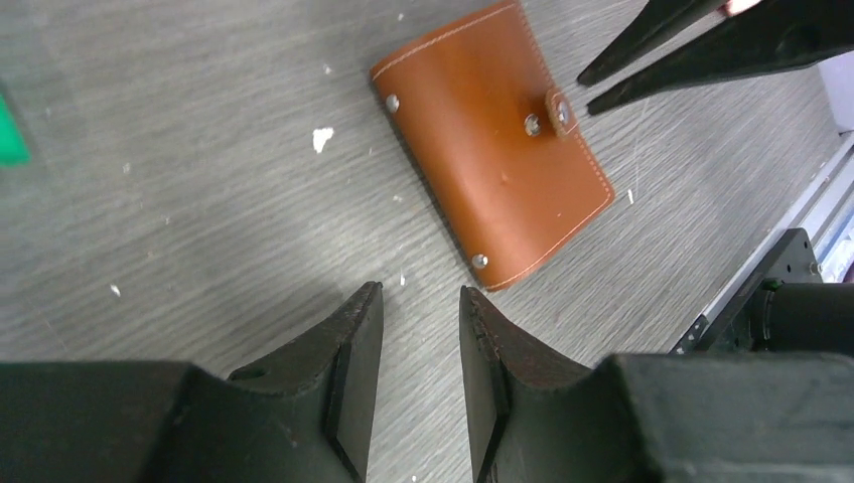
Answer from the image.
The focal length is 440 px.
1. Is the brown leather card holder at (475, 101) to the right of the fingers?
yes
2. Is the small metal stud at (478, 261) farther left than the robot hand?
no
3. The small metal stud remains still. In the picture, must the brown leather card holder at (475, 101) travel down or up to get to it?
down
